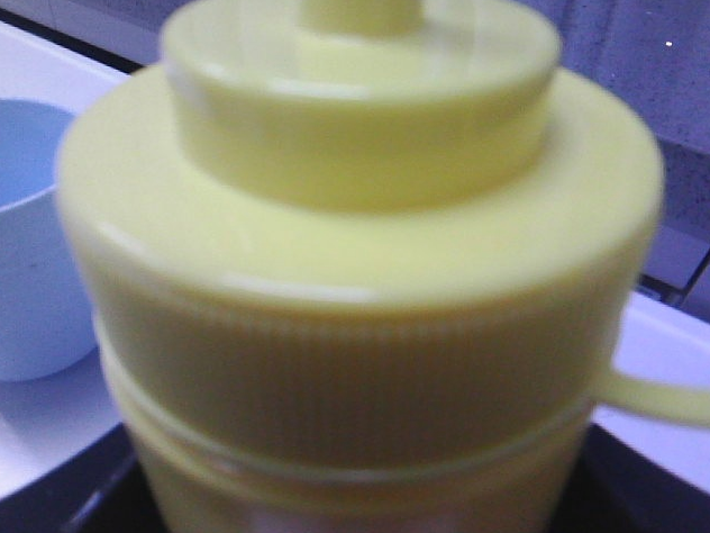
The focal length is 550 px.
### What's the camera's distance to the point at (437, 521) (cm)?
6.9 cm.

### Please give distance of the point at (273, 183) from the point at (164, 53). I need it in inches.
1.0 in.

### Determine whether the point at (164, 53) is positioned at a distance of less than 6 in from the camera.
Yes.

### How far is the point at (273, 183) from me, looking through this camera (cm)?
6.7 cm.

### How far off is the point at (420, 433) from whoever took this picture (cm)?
6.3 cm.

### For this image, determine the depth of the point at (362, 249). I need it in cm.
6.2 cm.

